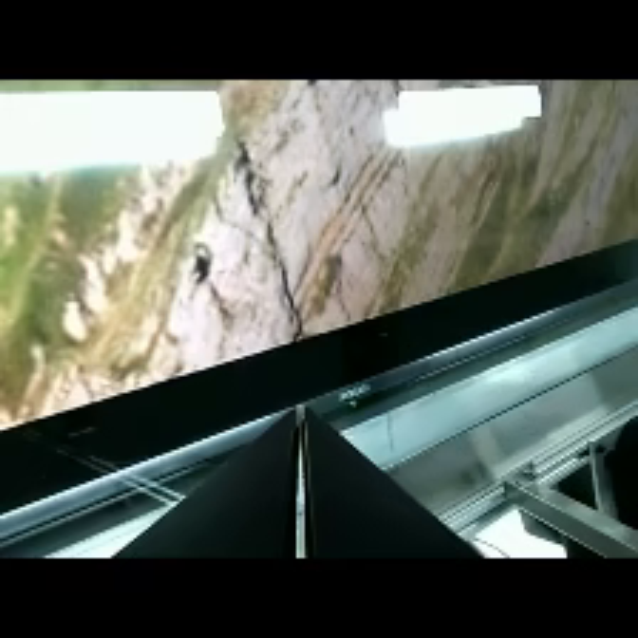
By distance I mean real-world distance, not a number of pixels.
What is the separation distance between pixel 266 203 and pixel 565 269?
351 millimetres

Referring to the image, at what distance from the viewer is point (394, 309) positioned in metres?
0.507

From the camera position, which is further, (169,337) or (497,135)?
(497,135)

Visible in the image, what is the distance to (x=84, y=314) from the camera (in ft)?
1.201

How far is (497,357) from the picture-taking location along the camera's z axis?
574 millimetres

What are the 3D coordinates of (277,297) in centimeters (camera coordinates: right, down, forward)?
(-1.3, -2.1, 44.0)

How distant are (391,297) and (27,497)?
0.278m

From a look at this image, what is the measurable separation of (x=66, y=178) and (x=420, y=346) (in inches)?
11.64

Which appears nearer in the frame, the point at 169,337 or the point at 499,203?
the point at 169,337

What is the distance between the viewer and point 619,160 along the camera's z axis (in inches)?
26.62

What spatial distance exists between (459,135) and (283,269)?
0.200m

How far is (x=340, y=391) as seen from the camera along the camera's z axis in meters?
0.484

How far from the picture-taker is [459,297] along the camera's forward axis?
56.6 centimetres

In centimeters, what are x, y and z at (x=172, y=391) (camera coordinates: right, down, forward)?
(-7.5, 3.7, 41.4)

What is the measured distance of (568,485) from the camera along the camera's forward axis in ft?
1.955

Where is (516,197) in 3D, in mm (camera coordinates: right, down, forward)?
(187, -112, 582)

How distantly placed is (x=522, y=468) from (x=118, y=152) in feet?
1.332

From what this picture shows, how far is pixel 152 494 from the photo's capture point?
396mm

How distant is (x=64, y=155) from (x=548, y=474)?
0.452 m

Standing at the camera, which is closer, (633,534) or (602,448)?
(633,534)

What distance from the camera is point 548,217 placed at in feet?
2.004
